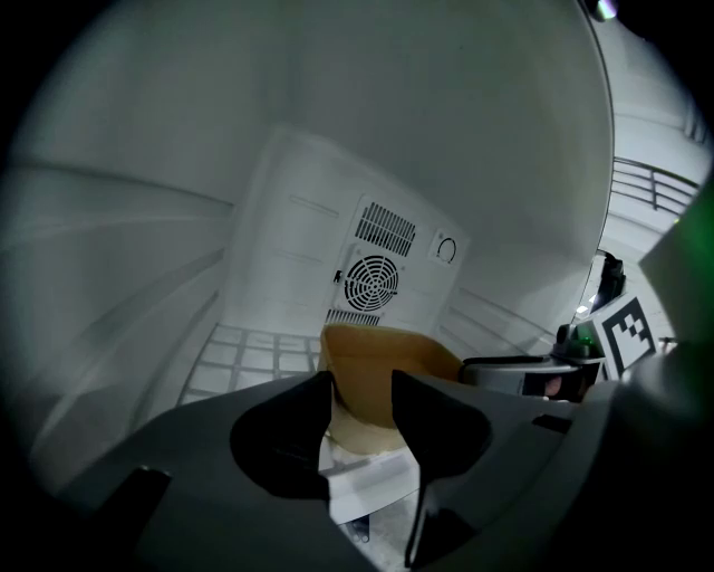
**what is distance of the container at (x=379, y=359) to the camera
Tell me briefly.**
Maybe 153 mm.

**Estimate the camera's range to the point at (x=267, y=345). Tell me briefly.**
Estimated at 165 mm.

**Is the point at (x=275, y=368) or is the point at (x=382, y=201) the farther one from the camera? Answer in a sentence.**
The point at (x=382, y=201) is the farther one.

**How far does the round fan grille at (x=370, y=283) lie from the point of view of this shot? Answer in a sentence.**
That's 218 mm.

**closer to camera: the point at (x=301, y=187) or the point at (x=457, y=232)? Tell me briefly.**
The point at (x=301, y=187), by the look of it.

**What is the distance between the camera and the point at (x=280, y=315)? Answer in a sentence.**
It's roughly 197 mm from the lens.

